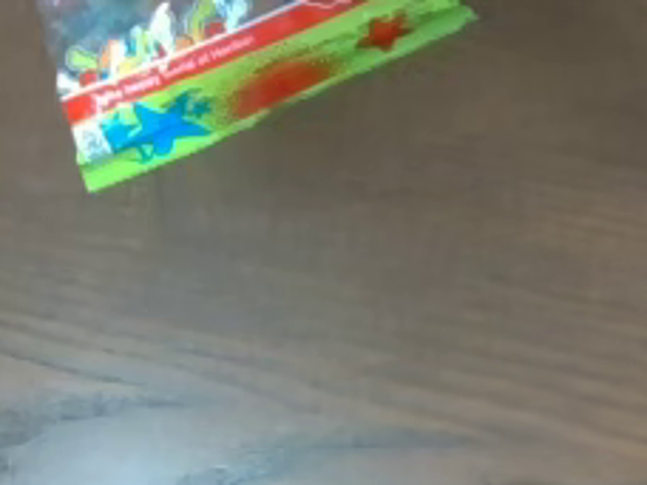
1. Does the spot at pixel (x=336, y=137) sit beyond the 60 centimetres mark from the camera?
no
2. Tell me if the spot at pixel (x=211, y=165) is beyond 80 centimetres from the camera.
no
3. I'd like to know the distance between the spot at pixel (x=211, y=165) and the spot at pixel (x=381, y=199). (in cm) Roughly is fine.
6 centimetres
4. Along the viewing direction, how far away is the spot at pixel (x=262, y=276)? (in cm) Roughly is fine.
33 centimetres
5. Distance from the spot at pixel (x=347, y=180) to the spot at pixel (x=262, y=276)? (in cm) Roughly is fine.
5 centimetres
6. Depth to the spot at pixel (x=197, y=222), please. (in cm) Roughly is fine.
33 centimetres
